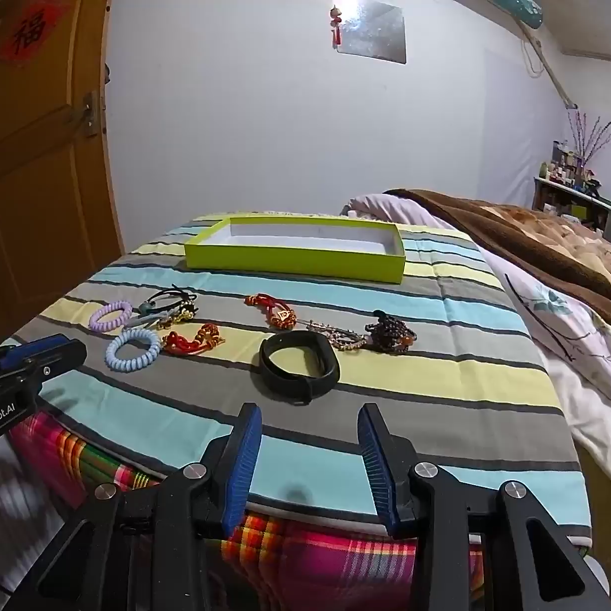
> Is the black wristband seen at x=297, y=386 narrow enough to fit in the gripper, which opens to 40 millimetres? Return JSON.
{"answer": false}
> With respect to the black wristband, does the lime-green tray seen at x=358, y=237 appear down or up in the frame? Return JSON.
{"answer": "up"}
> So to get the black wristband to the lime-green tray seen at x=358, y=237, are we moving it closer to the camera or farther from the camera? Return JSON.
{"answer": "farther"}
